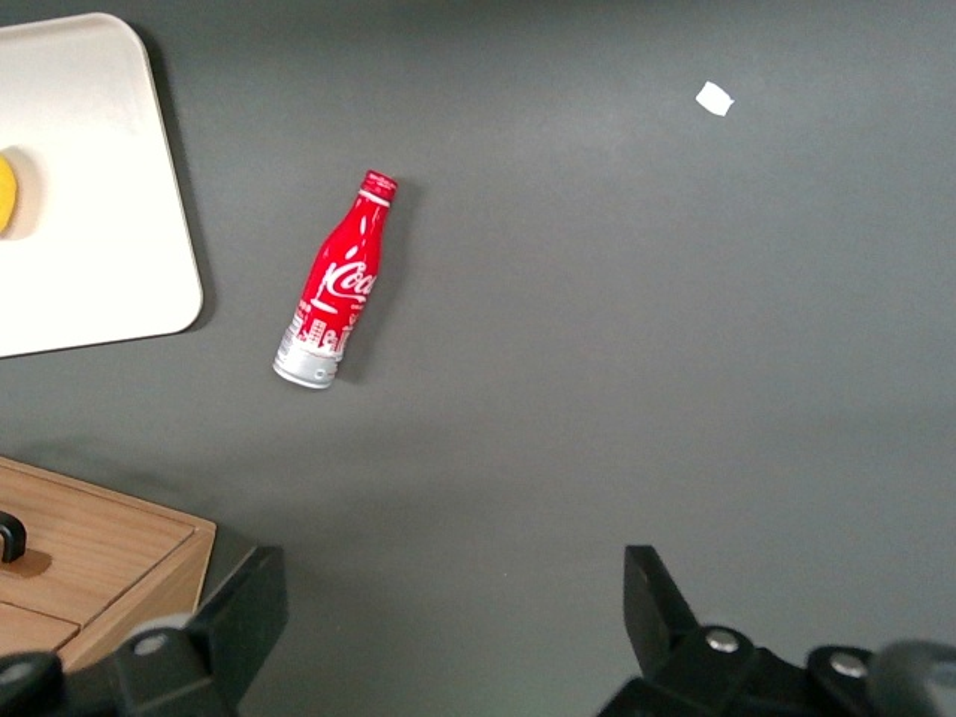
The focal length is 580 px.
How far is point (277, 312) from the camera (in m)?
0.522
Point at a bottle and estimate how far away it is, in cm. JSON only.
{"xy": [344, 272], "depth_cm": 46.4}
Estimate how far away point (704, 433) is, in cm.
53.6
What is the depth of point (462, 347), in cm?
52.5
